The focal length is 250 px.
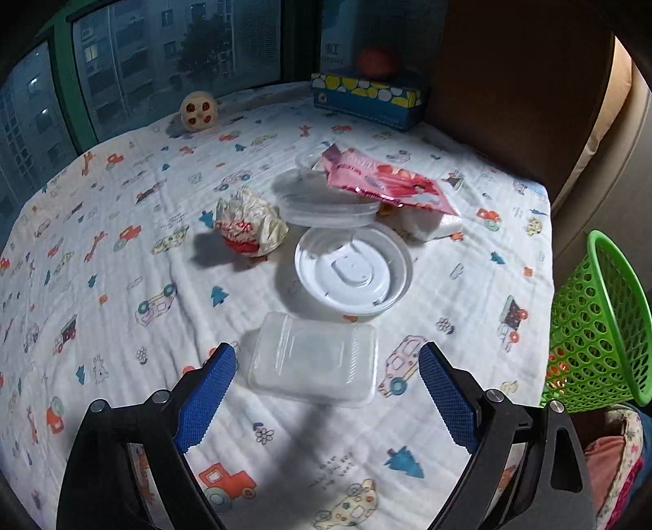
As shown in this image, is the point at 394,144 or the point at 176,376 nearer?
the point at 176,376

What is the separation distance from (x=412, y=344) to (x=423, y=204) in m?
0.118

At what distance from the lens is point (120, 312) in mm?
178

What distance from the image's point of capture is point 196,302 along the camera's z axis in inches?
7.47

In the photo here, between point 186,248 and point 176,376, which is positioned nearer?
point 176,376

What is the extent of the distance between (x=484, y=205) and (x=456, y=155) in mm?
139

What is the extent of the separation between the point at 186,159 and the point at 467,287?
426mm

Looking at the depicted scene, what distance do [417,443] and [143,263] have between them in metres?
0.290

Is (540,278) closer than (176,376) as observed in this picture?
No

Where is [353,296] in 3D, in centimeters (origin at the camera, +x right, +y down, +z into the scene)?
(2.2, 1.5, 19.7)

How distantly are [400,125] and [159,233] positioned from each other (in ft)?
1.382

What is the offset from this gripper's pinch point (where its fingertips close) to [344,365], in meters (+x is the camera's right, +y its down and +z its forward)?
(0.012, 0.021, 0.021)

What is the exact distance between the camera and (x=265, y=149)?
33.7 centimetres

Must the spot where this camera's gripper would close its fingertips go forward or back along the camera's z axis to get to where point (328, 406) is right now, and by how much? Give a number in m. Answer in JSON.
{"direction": "forward", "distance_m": 0.019}

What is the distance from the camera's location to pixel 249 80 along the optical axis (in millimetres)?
519

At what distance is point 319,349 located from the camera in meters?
0.156

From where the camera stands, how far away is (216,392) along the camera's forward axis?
8.9 cm

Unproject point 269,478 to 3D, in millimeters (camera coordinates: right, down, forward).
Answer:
(-36, 127, 118)

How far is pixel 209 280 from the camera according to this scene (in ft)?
0.664

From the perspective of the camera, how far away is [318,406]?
149 mm

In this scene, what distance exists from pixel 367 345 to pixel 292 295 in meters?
0.073

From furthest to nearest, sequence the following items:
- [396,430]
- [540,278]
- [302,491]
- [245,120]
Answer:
[245,120] → [540,278] → [396,430] → [302,491]

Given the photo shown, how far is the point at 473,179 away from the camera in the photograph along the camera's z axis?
0.309 metres

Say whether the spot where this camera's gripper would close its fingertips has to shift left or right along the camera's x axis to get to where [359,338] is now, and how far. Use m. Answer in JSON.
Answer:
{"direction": "right", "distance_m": 0.023}

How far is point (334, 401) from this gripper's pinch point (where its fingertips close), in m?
0.051

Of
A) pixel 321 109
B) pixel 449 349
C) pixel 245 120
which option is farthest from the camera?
pixel 321 109

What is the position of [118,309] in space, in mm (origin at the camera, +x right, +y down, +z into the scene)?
(-200, 30, 180)
